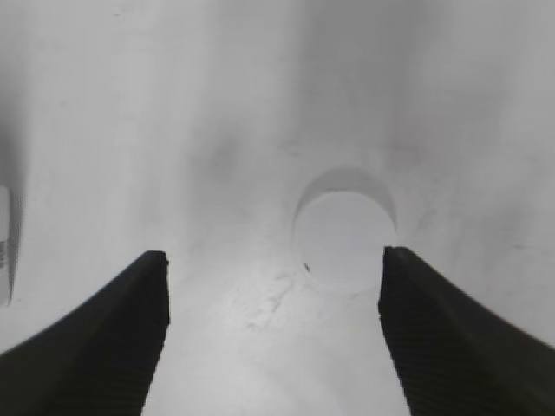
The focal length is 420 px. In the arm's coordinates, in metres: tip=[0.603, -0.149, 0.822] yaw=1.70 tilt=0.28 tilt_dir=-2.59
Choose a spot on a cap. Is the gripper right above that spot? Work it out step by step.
Cap: pixel (343, 228)
Going straight down, the gripper lands at: (284, 246)
Error right in the image ≈ 0.021 m
Error up in the image ≈ 0.007 m
Image right, in the arm's axes = (cos(yaw), sin(yaw)) = (cos(1.70), sin(1.70)) = (-0.129, 0.992)
Image up, in the arm's axes = (-sin(yaw), cos(yaw)) = (-0.992, -0.129)
Move = error right × image right + error up × image up = 0.021 × (-0.129, 0.992) + 0.007 × (-0.992, -0.129) = (-0.010, 0.020) m
New position = tip + move = (0.603, -0.149) + (-0.010, 0.020) = (0.593, -0.129) m
Length of the move = √((-0.010)² + 0.020²) = 0.022 m
Lined up (within 0.02 m)? 0.022 ≥ 0.02, so no
